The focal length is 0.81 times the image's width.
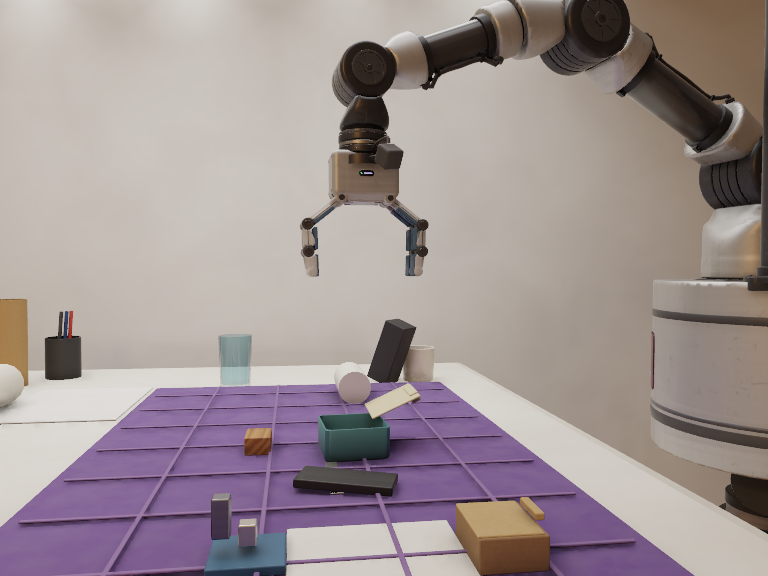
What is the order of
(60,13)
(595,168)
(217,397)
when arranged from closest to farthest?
1. (217,397)
2. (60,13)
3. (595,168)

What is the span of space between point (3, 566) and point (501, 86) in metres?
2.079

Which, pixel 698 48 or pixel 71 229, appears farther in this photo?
pixel 698 48

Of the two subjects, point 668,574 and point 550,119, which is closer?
point 668,574

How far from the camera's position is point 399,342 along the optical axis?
1.584 metres

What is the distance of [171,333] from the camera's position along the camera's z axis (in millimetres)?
2107

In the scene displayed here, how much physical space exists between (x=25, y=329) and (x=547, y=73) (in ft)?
6.156

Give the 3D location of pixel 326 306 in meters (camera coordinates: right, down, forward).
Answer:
(-0.201, 0.065, 2.181)

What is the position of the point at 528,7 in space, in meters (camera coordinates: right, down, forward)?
(0.189, -0.367, 0.818)

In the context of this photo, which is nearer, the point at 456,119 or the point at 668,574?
the point at 668,574

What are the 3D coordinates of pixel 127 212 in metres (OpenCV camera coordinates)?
(-0.852, -0.251, 2.075)

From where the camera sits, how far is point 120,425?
45.16 inches

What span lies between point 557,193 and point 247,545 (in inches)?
76.54

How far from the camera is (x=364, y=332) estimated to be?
2.203 meters

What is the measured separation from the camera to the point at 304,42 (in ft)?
7.030

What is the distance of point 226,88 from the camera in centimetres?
211.0

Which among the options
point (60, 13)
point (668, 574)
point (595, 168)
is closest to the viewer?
point (668, 574)

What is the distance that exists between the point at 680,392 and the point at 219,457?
0.692 m

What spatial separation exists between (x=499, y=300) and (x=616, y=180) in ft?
2.072

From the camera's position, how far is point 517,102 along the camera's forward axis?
225.9 cm

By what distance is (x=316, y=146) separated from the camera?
2.159 meters

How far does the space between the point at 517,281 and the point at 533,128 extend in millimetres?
559

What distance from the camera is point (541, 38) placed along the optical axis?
0.831 meters
